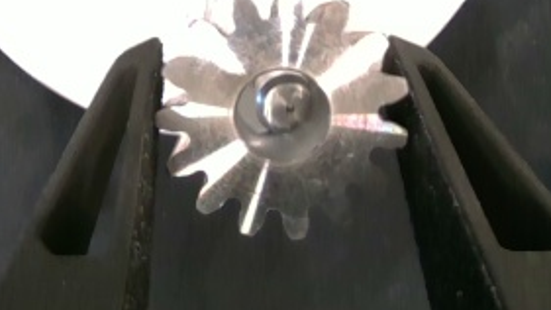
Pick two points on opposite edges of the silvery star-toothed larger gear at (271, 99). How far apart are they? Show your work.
Physical size ≈ 3.6 cm
Edge pixels: (200, 20), (346, 184)
Size in the image = √((346 − 200)² + (184 − 20)²) = 220 px
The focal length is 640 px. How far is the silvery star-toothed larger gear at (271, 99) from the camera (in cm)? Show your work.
Depth = focal length × physical size ÷ size in the image = 640 × 3.6 ÷ 220 = 10.5 cm
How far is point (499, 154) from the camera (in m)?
0.091
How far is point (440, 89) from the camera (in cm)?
10.2
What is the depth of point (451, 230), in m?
0.085
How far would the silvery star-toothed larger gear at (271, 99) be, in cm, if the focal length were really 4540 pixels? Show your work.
Depth = focal length × physical size ÷ size in the image = 4540 × 3.6 ÷ 220 = 74.3 cm
